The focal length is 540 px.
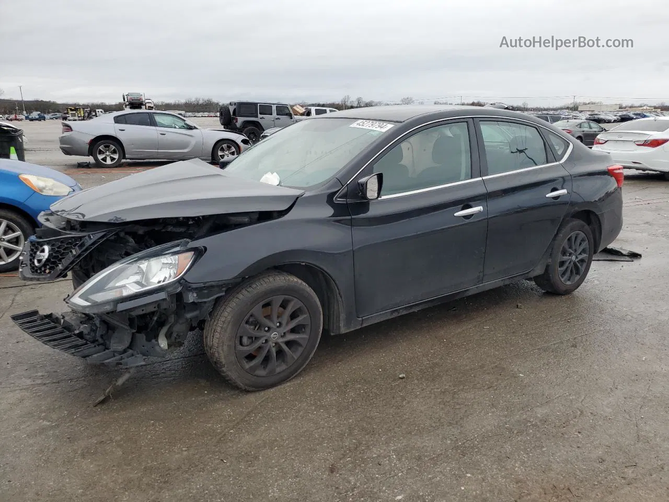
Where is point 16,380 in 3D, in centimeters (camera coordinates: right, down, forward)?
(-204, 83, 349)

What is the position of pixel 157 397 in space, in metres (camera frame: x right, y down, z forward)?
(-1.07, 0.89, 3.29)

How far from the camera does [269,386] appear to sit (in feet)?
11.0

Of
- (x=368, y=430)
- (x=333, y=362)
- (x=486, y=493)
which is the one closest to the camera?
(x=486, y=493)

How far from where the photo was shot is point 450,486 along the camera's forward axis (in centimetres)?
255

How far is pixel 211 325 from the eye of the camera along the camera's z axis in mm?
3117

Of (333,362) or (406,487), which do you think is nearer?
(406,487)

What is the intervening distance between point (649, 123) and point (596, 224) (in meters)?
10.3

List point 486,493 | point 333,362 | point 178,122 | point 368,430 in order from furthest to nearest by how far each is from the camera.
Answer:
point 178,122 → point 333,362 → point 368,430 → point 486,493

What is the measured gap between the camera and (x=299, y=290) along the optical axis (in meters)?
3.30

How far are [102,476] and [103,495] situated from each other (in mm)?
152

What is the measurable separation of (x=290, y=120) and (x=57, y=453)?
2261cm

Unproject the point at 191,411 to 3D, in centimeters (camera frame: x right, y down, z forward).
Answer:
(-83, 93, 315)

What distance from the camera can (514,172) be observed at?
4297 mm

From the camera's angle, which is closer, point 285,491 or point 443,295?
point 285,491

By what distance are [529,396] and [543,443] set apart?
49 centimetres

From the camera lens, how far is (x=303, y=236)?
3.29 meters

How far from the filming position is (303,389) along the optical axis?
134 inches

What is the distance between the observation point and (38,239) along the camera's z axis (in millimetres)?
3312

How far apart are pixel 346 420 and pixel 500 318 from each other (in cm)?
202

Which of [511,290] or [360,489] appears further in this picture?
[511,290]

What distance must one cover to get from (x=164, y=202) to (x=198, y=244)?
331 mm

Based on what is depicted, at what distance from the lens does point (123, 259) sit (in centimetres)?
306
